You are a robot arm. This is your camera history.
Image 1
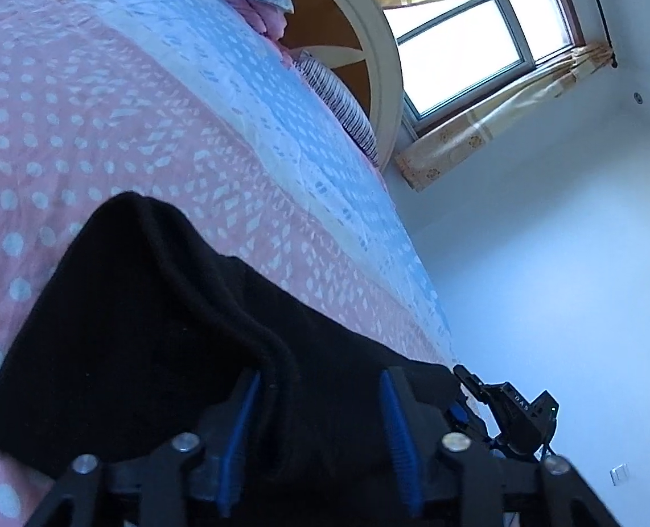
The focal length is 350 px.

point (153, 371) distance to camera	0.12 meters
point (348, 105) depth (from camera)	1.52 meters
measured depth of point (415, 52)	1.74 meters
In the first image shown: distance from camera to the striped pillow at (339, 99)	1.48 meters
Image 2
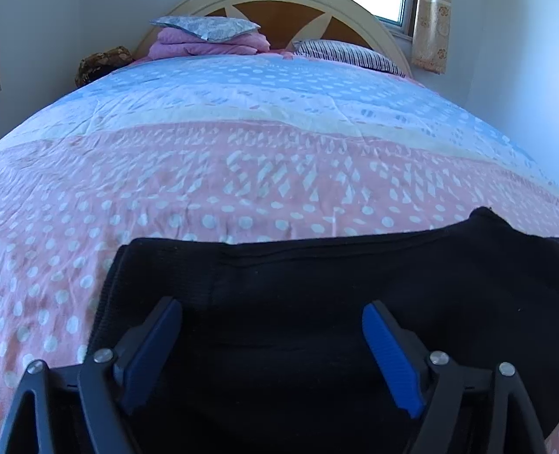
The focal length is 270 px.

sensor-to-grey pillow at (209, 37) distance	0.94 meters
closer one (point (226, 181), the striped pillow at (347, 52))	point (226, 181)
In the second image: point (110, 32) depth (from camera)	1.17 meters
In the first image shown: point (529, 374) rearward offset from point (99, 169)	1.33 meters
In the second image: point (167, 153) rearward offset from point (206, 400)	0.17 meters
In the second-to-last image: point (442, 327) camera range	0.91 meters
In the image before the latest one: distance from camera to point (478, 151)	2.05 meters
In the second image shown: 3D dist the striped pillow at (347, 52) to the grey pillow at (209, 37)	0.76 meters
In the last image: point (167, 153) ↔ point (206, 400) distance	0.23 meters
